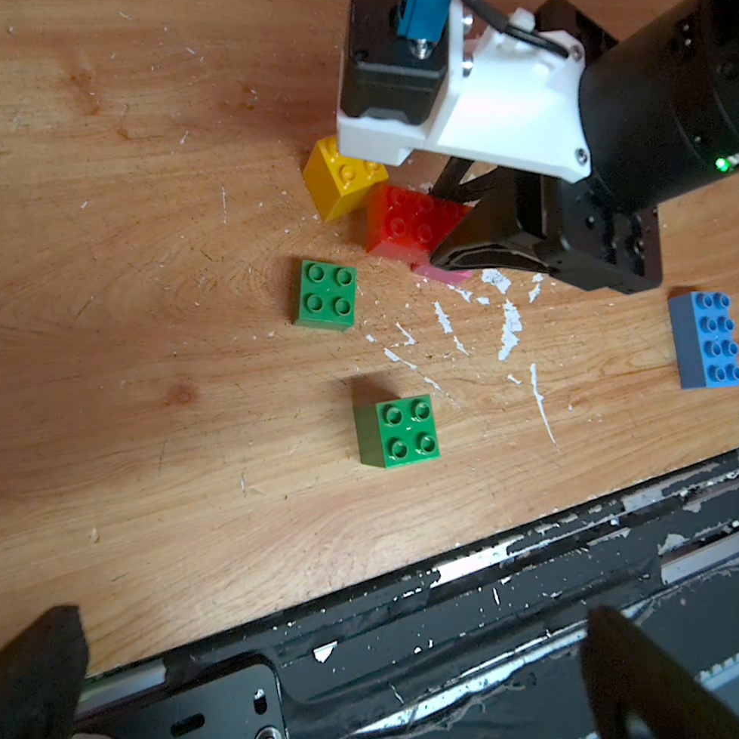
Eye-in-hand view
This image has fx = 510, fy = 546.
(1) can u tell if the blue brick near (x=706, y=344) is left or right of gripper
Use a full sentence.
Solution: In the photo, the blue brick near (x=706, y=344) is found to the right of the gripper.
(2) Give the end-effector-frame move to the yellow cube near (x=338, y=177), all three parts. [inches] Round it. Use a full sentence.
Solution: The arm brings its fingertips to the yellow cube near (x=338, y=177) by translating the gripper 0 inches right, 2 inches up and 9 inches forward.
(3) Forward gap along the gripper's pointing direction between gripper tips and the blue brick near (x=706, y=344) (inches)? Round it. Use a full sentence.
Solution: Only counting the approach direction, the blue brick near (x=706, y=344) is forward of the fingertip plane by 10 inches.
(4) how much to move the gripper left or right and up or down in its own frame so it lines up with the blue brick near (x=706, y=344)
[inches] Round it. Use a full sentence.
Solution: To center the blue brick near (x=706, y=344) on the tool axis, the gripper moves 10 inches right and 3 inches down.
